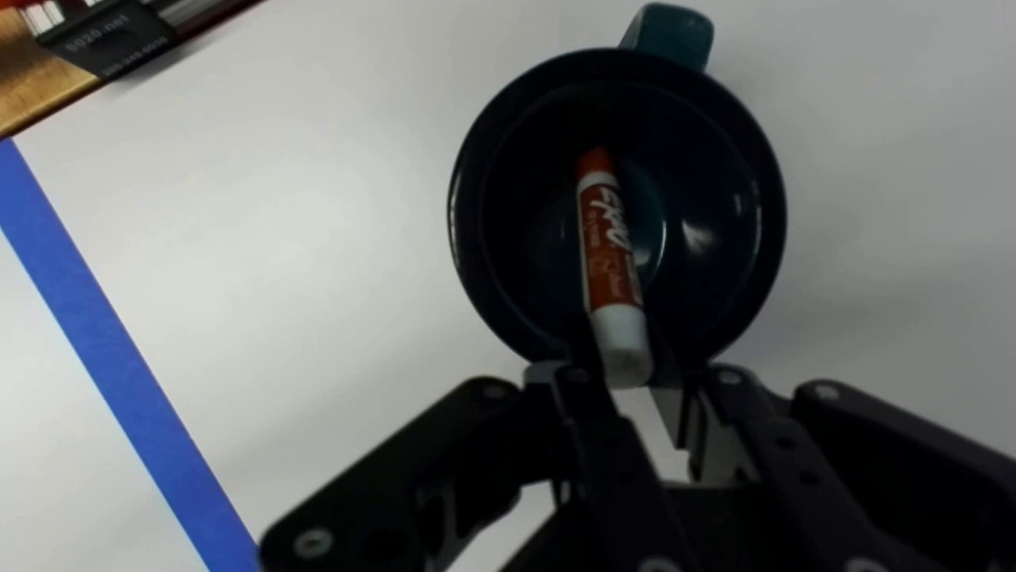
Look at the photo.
Question: Does the width of the red marker at (604,239) exceed 1 in? Format: JSON
Answer: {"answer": false}

